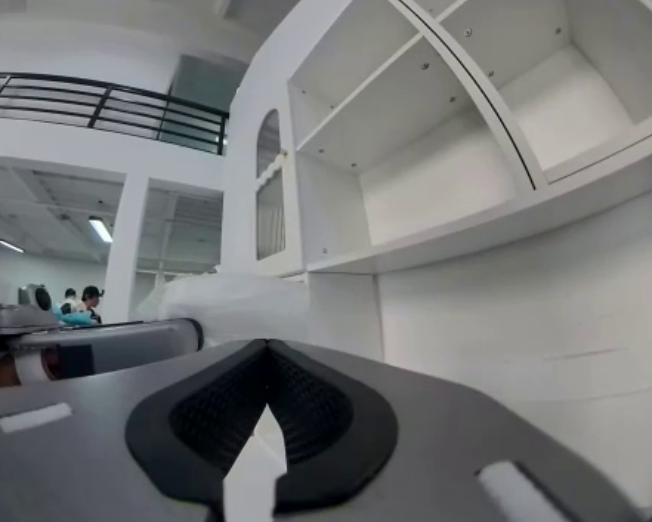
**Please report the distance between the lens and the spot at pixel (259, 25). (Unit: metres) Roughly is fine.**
about 2.5 metres

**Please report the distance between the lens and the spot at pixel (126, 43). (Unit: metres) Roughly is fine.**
about 1.4 metres

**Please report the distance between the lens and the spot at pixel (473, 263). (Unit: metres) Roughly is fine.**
about 0.5 metres

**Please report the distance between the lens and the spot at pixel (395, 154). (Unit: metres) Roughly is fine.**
about 0.6 metres

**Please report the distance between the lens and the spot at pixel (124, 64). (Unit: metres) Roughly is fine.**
about 1.4 metres

